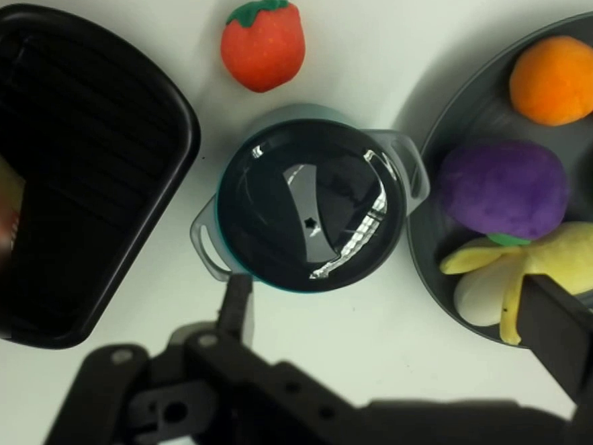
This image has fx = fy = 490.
Operator: Let's figure out how wide the lid is.
Robot: 0.112 m
Operator: Farther one, the lid or the black tray?
Robot: The black tray
Operator: Give the depth of the strawberry relative to the camera.
Robot: 0.298 m
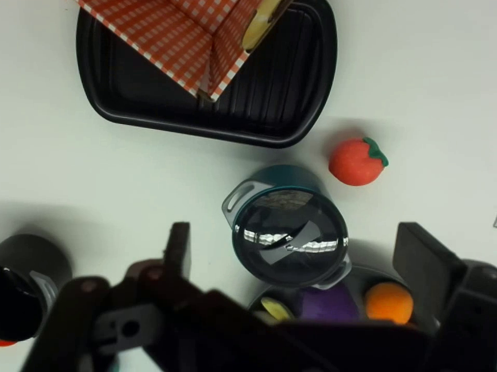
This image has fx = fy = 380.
Operator: Let's figure out how wide the tomato is.
Robot: 0.052 m
Operator: Give the depth of the black tray relative to the camera.
Robot: 0.408 m
